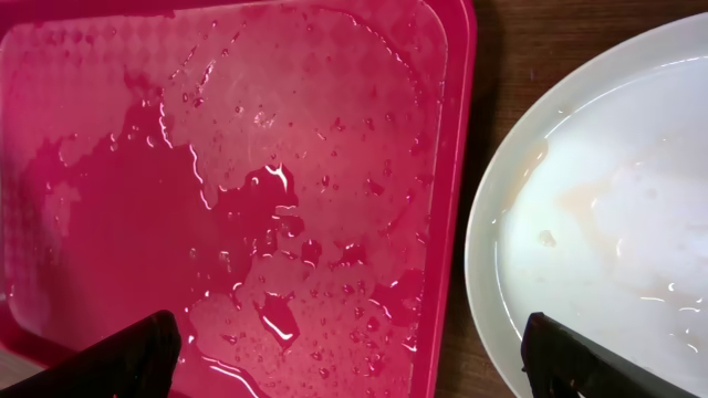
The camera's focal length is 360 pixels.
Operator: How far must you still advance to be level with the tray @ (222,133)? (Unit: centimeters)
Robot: The tray @ (222,133) is 16 cm ahead.
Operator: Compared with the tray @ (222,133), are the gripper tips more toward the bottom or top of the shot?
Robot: The gripper tips are closer to the bottom edge than the tray @ (222,133).
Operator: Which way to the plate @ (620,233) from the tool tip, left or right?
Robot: For the plate @ (620,233), it's right.
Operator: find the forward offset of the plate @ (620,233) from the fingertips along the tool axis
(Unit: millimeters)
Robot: 67 mm in the pointing direction.
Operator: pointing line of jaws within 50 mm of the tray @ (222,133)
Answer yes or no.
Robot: No
